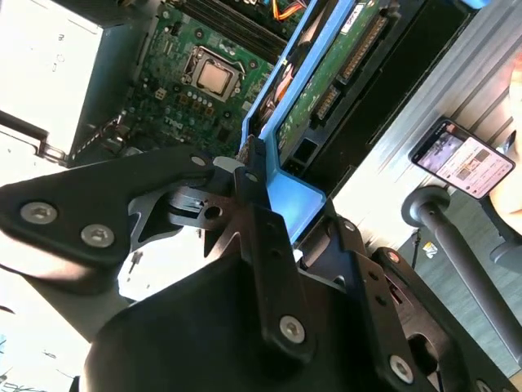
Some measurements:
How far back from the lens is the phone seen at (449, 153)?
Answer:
The camera is 48.4 centimeters from the phone seen at (449, 153).
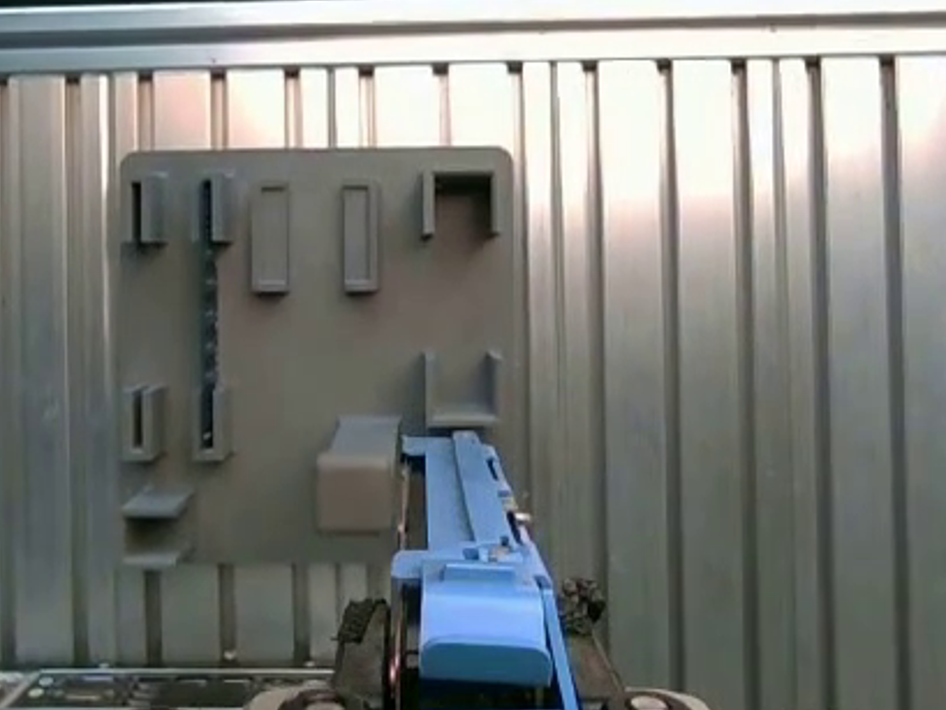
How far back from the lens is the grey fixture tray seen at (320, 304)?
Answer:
The camera is 47.4 centimeters from the grey fixture tray seen at (320, 304).
